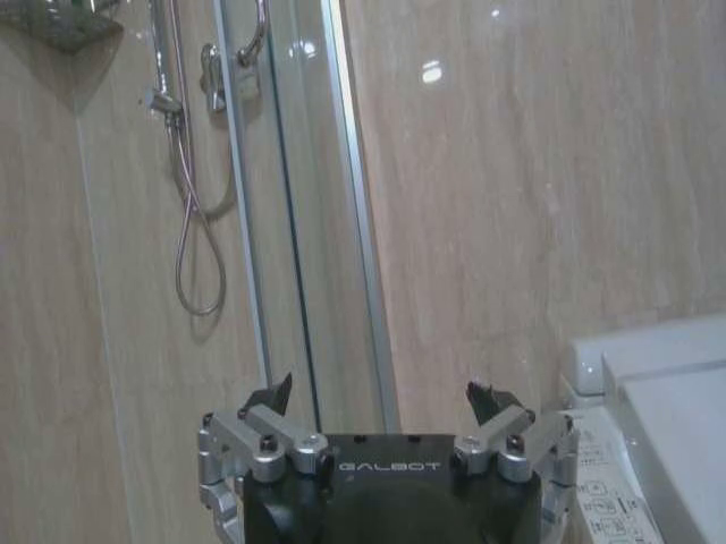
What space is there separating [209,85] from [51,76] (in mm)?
515

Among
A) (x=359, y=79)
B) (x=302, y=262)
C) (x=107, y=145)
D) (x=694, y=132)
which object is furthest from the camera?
(x=107, y=145)

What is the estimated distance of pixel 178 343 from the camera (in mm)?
1026

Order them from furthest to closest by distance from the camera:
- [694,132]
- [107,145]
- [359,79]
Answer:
1. [107,145]
2. [359,79]
3. [694,132]

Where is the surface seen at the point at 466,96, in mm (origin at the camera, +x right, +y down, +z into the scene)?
(230, -313, 862)

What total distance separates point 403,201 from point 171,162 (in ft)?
2.106

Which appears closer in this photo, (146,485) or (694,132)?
(694,132)

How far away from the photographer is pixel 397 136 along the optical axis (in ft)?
2.960

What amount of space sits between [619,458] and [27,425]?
4.048ft

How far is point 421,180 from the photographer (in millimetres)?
880

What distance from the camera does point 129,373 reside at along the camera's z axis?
3.513 ft

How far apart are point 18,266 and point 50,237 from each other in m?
0.094

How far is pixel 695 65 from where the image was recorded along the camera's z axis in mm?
725

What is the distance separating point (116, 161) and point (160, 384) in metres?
0.501

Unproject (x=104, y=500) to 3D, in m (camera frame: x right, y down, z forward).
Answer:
(-0.743, 0.477, 1.036)

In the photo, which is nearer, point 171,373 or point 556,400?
point 556,400

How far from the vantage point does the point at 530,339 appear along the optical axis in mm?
807

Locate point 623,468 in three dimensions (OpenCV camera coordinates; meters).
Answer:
(0.312, 0.177, 0.449)

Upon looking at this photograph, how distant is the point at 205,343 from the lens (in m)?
1.003

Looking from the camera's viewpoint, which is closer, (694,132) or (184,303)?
(694,132)

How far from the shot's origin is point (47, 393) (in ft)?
3.092

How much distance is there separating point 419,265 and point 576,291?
13.47 inches

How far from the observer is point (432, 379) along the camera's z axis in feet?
2.768
